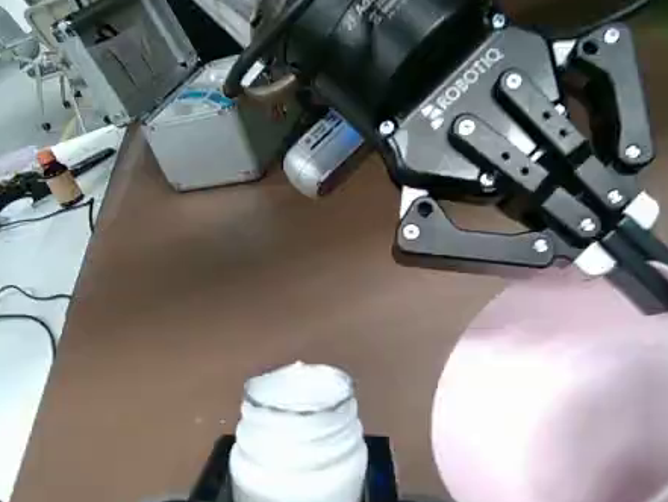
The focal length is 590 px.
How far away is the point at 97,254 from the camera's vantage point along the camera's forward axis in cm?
83.6

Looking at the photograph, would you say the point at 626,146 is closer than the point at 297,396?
No

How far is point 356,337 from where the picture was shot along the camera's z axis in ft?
1.779

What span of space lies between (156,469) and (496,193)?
38.4 cm

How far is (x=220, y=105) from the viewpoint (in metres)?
0.826

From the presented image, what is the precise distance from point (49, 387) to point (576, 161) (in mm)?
582

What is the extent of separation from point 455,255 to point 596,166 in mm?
62

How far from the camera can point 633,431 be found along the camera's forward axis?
237 millimetres

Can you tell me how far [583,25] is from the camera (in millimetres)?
1013

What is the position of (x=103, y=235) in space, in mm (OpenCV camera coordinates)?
(-343, -22, 876)

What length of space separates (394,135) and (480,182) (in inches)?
1.50

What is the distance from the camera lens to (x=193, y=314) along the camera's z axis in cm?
64.6

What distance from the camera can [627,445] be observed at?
0.236 m

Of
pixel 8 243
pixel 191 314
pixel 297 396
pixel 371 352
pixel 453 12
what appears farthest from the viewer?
pixel 8 243

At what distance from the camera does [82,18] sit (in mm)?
839

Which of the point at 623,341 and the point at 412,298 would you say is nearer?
the point at 623,341

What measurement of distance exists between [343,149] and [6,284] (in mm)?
722

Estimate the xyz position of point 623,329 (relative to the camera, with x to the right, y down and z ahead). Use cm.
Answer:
(12.5, 3.4, 25.0)

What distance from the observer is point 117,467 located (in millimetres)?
494

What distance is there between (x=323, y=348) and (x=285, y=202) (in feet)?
0.996

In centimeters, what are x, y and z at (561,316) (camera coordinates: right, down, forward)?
(10.3, 3.0, 26.5)

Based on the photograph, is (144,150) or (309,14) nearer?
(309,14)

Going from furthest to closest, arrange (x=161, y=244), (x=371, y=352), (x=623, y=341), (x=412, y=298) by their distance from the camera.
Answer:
(x=161, y=244)
(x=412, y=298)
(x=371, y=352)
(x=623, y=341)
